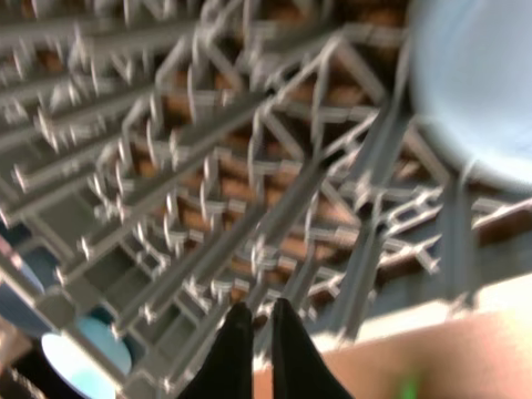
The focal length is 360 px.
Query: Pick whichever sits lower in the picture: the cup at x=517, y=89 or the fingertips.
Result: the fingertips
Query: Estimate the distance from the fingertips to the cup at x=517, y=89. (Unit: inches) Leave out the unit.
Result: 5.2
